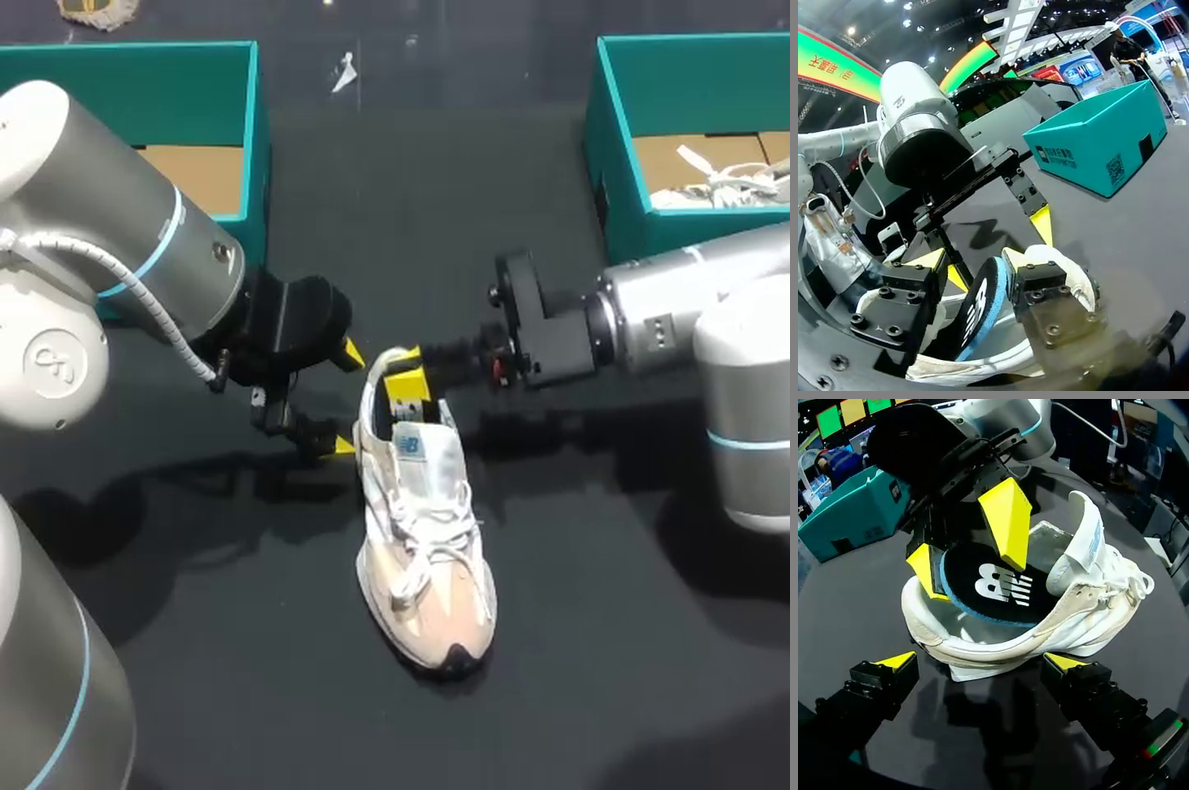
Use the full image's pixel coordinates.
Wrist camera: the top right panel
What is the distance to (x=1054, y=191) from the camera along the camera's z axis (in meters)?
0.42

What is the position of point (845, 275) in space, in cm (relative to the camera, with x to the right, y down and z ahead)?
(-88.1, 51.2, 68.2)

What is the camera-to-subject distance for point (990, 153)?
157 millimetres

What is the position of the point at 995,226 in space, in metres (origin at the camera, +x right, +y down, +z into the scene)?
(0.006, 0.078, 0.438)

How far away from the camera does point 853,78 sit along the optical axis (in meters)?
3.05

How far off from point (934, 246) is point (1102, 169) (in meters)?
0.28

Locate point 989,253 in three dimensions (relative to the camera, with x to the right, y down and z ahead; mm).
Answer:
(-7, 120, 342)

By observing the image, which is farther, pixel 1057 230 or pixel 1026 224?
pixel 1026 224

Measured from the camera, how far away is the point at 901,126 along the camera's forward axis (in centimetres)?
11.0

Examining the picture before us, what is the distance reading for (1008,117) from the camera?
7.472 feet

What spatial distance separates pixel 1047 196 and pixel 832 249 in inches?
46.96

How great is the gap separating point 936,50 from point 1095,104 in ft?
21.83

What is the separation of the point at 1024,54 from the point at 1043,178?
798.7 centimetres

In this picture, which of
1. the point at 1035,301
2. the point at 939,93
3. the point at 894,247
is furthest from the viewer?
the point at 894,247

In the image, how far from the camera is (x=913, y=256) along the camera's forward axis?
527 millimetres

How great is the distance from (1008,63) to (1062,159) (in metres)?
7.72

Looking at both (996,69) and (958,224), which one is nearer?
(958,224)

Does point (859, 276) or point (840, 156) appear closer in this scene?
point (840, 156)

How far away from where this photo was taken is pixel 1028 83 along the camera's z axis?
2.19m

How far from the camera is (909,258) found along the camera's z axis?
53.2cm

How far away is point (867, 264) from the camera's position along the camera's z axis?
2.835 feet

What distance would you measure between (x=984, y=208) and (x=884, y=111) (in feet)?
1.47

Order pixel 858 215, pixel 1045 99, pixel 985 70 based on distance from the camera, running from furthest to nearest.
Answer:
1. pixel 985 70
2. pixel 858 215
3. pixel 1045 99
